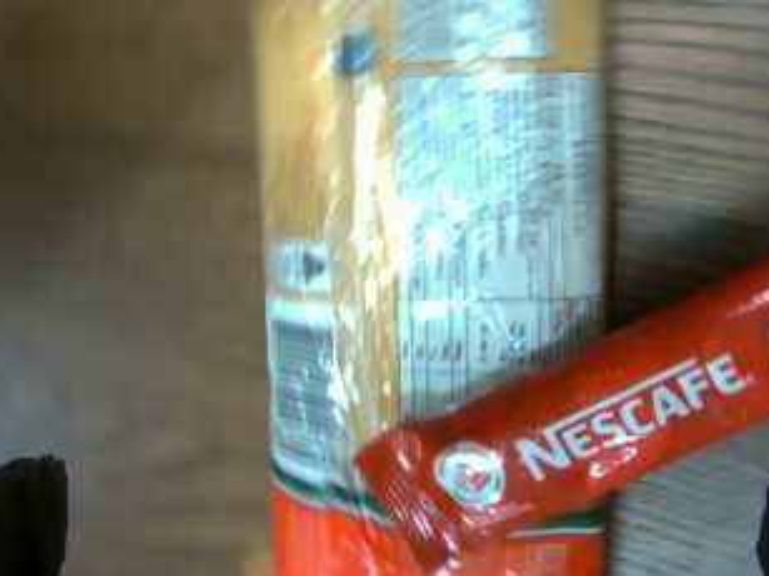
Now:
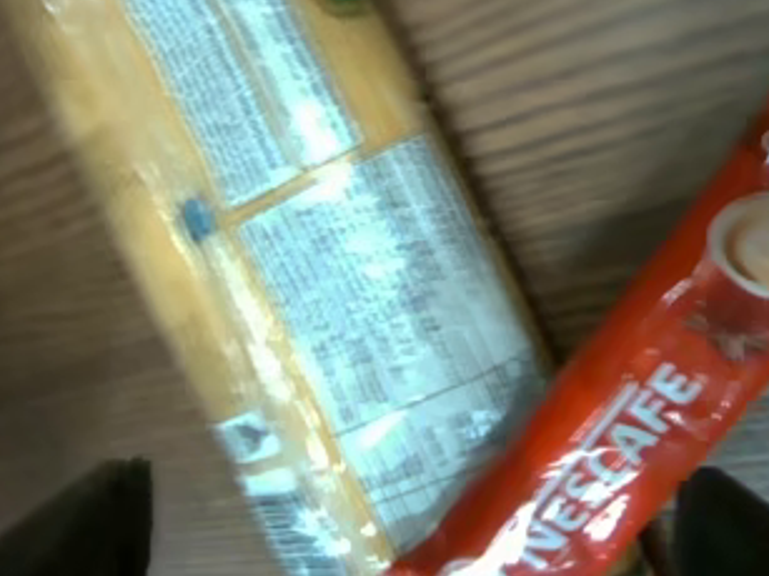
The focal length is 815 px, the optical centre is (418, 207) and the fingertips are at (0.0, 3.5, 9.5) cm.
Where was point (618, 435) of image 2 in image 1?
[659, 396]
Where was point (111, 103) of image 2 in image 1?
out of view
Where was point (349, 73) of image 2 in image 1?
out of view
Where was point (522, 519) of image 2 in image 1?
[543, 432]
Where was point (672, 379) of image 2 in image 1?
[726, 369]
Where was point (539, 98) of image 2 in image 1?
[700, 91]
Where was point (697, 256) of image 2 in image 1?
out of view
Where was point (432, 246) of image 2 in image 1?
[564, 173]
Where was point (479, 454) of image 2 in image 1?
[518, 364]
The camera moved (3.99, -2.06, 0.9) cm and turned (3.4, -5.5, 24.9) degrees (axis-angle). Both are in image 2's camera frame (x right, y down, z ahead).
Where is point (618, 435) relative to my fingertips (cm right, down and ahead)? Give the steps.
Match in image 1: (659, 396)
Lens distortion: small
Without the rotation = (659, 396) rotated by (-3.4, 5.5, -24.9) degrees = (820, 311)
Parallax in x = 820 − 618 = 202 px
Pixels from centre = 820 − 418 = 402 px
Depth = (focal length × move right − pixels from centre × move ahead) ÷ parallax = (815 × 3.99 − 402 × 0.9) ÷ 202 = (3251.85 − 361.8) ÷ 202 = 2890.05 ÷ 202 = 14.3 cm
Right of the camera = (x − centre x) × depth ÷ focal length = (618 − 418) × 14.3 ÷ 815 = 3.5 cm
Down from the camera = (y − centre y) × depth ÷ focal length = (435 − 207) × 14.3 ÷ 815 = 4.0 cm
From the fingertips = (right, down, depth) − fingertips = (3.5, 4.0, 14.3) − (0.0, 3.5, 9.5) = (3.5, 0.5, 4.8) cm
Is that point where the fingertips would close? no
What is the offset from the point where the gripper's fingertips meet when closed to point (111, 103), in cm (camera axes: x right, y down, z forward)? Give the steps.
Match in image 1: out of view, so can't triangulate
Depth by eye ≈ 17.8 cm
Right of the camera = (x − centre x) × depth ÷ focal length = (111 − 418) × 17.8 ÷ 815 = -6.7 cm
Down from the camera = (y − centre y) × depth ÷ focal length = (103 − 207) × 17.8 ÷ 815 = -2.3 cm
From the fingertips = (right, down, depth) − fingertips = (-6.7, -2.3, 17.8) − (0.0, 3.5, 9.5) = (-6.7, -5.8, 8.3) cm
Is that point where the fingertips would close? no
